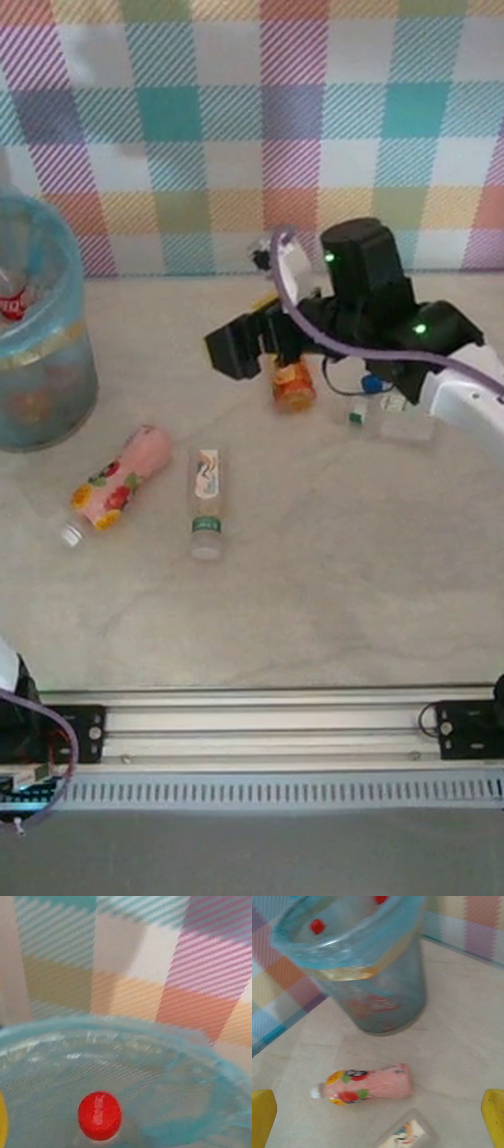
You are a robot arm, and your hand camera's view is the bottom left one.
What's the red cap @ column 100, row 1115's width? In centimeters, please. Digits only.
2.9
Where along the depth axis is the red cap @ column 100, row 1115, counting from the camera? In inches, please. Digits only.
9.6
